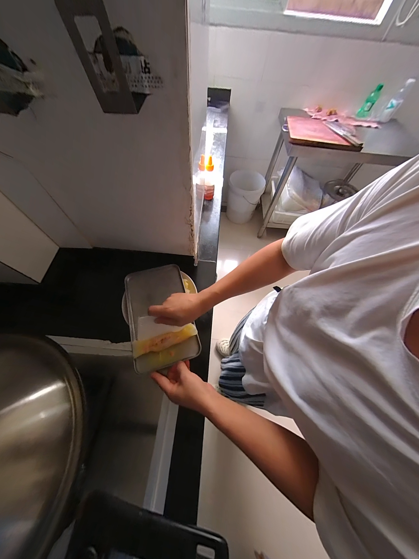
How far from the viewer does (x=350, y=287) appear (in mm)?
186

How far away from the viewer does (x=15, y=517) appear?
220mm

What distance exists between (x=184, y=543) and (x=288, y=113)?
180.1 centimetres

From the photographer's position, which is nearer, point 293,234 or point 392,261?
point 392,261

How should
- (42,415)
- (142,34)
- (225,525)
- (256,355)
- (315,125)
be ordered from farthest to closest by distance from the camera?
(315,125) → (225,525) → (256,355) → (42,415) → (142,34)

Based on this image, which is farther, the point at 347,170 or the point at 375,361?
the point at 347,170

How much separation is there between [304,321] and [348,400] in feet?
0.308

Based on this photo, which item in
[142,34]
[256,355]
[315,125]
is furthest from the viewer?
[315,125]

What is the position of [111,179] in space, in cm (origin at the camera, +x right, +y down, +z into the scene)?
(-18.6, -18.9, 33.4)

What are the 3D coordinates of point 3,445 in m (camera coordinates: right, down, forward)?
(-0.272, 0.219, 0.232)

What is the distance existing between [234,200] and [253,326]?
133.2cm

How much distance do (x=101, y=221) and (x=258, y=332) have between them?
18.14 inches

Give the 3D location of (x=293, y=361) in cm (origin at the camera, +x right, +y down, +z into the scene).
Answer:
(12.8, 12.4, 26.9)

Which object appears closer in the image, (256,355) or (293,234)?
(293,234)

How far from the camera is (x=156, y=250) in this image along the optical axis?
0.509m

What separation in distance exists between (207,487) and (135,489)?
99.2 centimetres

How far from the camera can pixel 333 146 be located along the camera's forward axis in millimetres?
989

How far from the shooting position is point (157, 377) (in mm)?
372

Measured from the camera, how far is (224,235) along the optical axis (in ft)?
5.675

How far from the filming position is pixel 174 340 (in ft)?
1.328

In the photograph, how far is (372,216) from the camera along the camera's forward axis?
0.604 feet

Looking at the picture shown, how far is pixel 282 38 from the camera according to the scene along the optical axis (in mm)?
1045
